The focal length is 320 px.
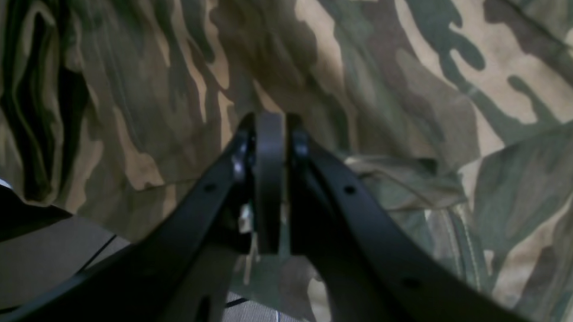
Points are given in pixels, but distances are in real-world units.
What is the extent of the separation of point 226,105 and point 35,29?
0.128 metres

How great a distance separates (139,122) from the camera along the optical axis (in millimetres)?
188

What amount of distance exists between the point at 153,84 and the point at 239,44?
0.056m

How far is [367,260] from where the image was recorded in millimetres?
62

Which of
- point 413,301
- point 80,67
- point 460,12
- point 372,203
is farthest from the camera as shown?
point 80,67

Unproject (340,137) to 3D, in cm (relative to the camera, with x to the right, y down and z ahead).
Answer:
(2.6, -1.1, 15.7)

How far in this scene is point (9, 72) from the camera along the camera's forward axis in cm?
19.5

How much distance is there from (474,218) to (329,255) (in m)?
0.104

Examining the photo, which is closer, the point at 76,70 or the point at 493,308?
the point at 493,308

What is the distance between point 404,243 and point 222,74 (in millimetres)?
137

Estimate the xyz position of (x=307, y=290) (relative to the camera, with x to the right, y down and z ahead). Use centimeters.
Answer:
(1.1, 7.1, 17.7)

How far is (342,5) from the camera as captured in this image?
14.9 centimetres

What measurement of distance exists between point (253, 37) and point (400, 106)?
0.256 ft

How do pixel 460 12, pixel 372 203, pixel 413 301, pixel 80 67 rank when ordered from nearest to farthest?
pixel 413 301 < pixel 372 203 < pixel 460 12 < pixel 80 67

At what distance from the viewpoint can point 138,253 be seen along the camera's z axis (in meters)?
0.062

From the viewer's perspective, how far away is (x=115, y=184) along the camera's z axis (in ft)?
0.645

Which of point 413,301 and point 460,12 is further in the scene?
point 460,12

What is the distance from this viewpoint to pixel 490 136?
140mm

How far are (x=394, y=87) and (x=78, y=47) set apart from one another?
180 millimetres

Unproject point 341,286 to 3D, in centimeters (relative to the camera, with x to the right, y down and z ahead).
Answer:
(1.3, 2.9, 7.5)

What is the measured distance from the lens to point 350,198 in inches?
3.07

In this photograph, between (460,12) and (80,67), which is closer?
(460,12)

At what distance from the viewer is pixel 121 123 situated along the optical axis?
191 millimetres
